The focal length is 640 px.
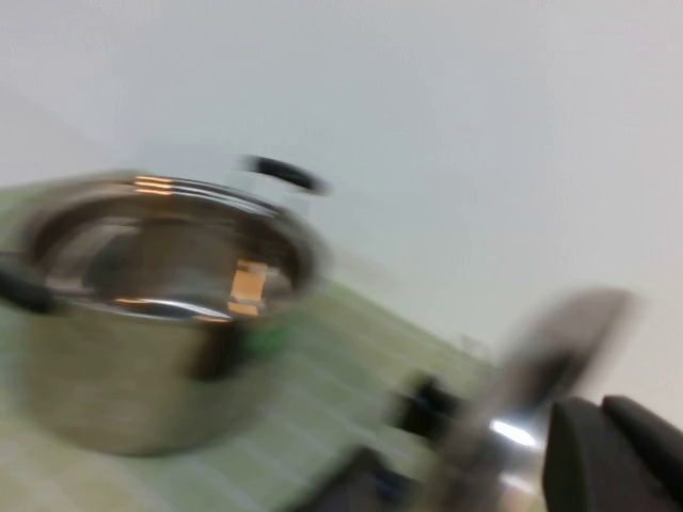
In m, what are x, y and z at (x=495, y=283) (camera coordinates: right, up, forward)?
(0.166, -0.010, 0.665)

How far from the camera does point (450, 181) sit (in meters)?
0.67

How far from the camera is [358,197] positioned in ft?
2.42

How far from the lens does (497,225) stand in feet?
2.12

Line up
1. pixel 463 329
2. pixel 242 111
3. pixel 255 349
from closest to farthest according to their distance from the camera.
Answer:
pixel 255 349 → pixel 463 329 → pixel 242 111

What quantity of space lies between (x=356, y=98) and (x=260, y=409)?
0.36 m

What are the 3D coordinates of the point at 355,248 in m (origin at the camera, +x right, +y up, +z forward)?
(0.024, 0.030, 0.758)

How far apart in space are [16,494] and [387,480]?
252 mm

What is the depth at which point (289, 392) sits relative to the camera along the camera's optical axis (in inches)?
22.15

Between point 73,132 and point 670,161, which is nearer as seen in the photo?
point 670,161

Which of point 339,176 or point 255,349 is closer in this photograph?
point 255,349

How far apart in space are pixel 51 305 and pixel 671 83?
0.48 meters

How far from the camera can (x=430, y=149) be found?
670 millimetres

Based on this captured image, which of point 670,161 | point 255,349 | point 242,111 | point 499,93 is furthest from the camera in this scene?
point 242,111

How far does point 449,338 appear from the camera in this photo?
708 mm

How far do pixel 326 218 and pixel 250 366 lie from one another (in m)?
0.34

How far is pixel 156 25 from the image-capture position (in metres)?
0.86

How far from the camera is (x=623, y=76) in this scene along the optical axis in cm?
53.8

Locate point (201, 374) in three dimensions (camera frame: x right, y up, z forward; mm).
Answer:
(-92, -70, 441)

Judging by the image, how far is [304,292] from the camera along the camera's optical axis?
0.47 m

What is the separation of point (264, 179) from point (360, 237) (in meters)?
0.16

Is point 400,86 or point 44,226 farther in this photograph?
point 400,86

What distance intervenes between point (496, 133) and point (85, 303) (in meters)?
0.41
